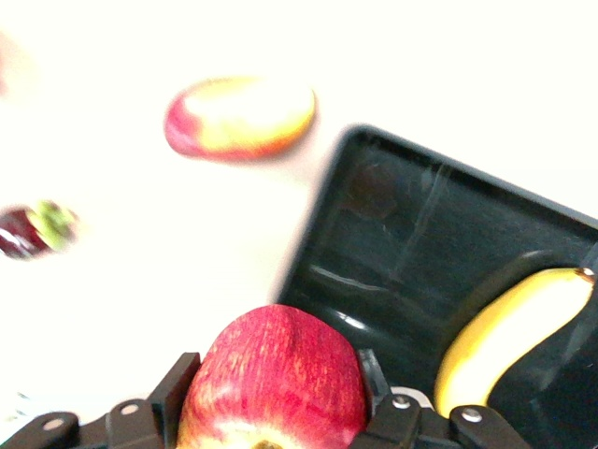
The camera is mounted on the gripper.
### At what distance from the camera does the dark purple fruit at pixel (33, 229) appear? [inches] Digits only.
14.2

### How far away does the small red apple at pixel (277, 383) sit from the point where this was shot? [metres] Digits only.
0.129

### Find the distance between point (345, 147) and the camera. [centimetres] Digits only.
29.5

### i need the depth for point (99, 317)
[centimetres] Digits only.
43.6

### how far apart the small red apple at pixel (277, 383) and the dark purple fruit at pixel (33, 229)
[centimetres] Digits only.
35.3

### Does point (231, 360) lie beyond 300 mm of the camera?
No

